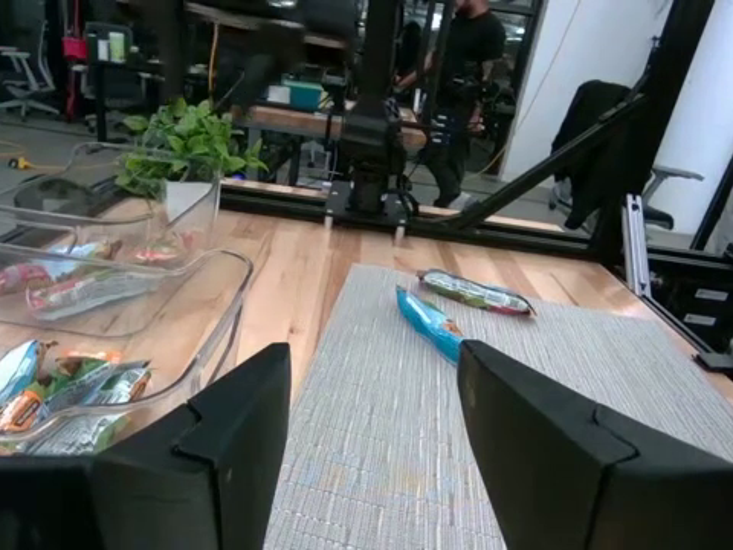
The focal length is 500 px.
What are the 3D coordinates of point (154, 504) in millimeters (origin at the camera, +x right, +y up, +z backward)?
(-19, -20, -42)

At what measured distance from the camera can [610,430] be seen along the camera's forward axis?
68 mm

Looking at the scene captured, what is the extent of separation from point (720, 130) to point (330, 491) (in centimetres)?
409.4

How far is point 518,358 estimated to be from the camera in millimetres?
475

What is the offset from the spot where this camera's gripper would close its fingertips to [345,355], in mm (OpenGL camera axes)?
(-21, -49, -318)

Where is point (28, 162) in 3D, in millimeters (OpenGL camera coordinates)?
(-2596, 862, -3609)

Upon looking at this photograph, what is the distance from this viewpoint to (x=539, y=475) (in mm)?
75

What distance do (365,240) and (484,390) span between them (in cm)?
62.2

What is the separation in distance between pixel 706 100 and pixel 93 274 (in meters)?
4.19

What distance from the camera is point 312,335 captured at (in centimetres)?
44.7

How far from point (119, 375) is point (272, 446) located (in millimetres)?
258

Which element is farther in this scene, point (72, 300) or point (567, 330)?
point (567, 330)

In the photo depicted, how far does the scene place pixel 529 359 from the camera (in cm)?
47.6

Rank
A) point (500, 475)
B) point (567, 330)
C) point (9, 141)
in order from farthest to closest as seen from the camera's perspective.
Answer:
point (9, 141) > point (567, 330) > point (500, 475)

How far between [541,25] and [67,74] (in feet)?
12.83

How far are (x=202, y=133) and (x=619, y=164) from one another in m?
0.57

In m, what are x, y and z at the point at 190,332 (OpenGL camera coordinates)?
(-0.152, -0.049, -0.416)

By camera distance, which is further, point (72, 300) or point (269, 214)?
point (269, 214)

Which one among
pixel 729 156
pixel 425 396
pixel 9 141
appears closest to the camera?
pixel 425 396

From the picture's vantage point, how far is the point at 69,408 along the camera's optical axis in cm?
23.8

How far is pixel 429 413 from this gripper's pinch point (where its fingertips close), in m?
0.28

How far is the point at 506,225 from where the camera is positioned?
818 millimetres

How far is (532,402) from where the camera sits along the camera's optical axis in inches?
3.02

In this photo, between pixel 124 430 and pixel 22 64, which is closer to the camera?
pixel 124 430

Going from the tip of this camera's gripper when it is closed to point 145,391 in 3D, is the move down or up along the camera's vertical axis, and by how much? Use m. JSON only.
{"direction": "down", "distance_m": 0.060}

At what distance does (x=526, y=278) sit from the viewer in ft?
2.21

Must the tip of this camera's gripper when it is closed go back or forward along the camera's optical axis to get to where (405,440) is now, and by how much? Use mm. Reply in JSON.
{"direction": "forward", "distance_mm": 235}
